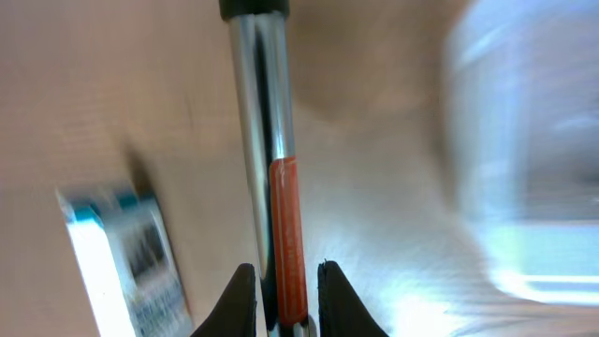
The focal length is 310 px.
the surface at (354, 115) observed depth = 26 cm.
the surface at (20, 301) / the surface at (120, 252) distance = 21 cm.
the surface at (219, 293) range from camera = 29 cm.
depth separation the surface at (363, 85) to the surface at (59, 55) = 4 cm.
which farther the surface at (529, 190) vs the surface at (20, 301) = The surface at (20, 301).
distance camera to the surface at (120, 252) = 23 cm.
